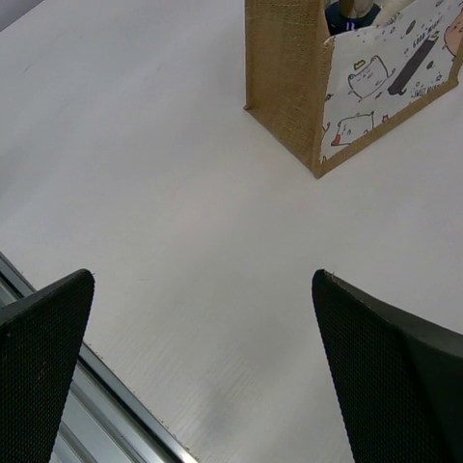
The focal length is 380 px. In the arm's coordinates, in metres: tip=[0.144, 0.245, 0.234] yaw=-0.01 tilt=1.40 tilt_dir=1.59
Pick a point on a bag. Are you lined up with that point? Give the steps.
Bag: at (327, 94)
Spot straight below the gripper: (250, 370)
Offset right in the picture ≈ 0.091 m
Offset up in the picture ≈ 0.212 m
Picture right, in the arm's axes = (cos(yaw), sin(yaw)) = (cos(-0.01), sin(-0.01)) = (1.000, -0.010)
Picture up, in the arm's axes = (-sin(yaw), cos(yaw)) = (0.010, 1.000)
Move = offset right · picture right + offset up · picture up = 0.091 · (1.000, -0.010) + 0.212 · (0.010, 1.000) = (0.093, 0.211) m
New position = tip + move = (0.144, 0.245) + (0.093, 0.211) = (0.237, 0.456) m
Length of the move = √(0.093² + 0.211²) = 0.231 m
Lined up (within 0.02 m)? 0.231 ≥ 0.02, so no
